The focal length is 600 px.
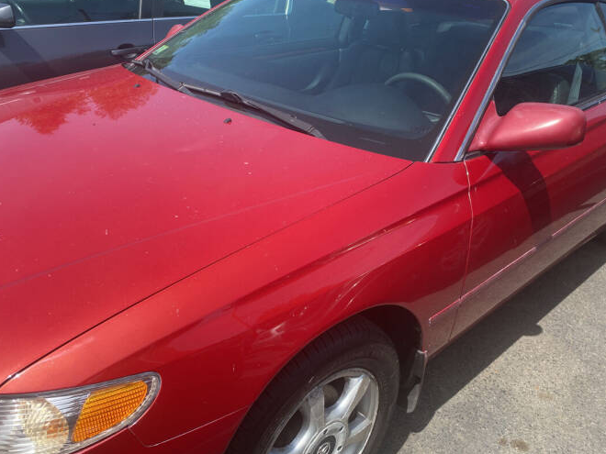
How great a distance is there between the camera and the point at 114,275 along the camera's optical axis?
130 cm

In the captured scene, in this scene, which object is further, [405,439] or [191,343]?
[405,439]

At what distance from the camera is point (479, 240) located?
1923mm

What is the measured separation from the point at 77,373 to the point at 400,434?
4.65 ft

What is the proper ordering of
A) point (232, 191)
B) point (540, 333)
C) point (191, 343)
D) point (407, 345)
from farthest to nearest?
1. point (540, 333)
2. point (407, 345)
3. point (232, 191)
4. point (191, 343)

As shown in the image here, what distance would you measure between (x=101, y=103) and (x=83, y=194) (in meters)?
0.77

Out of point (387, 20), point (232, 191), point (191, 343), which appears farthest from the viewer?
point (387, 20)

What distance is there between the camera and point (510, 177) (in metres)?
2.01

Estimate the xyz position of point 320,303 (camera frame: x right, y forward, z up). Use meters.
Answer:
(0.04, 1.45, -0.18)

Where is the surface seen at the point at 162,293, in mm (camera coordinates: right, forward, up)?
(-301, 1282, -141)

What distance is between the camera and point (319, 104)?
208 cm

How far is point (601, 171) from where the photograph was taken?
101 inches

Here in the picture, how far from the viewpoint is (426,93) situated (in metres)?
2.05

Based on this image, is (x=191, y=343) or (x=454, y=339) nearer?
(x=191, y=343)

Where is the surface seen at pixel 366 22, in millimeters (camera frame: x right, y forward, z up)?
(253, 2385, 813)

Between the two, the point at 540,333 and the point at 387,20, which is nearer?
the point at 387,20

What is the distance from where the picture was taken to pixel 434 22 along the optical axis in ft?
7.30

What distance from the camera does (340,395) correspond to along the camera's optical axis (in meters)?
1.73

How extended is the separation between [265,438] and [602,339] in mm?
2063

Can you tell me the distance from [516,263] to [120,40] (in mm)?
2918

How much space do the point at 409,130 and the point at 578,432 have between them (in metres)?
1.34

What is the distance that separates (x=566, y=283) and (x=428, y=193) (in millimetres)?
1961

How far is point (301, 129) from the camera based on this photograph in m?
1.95
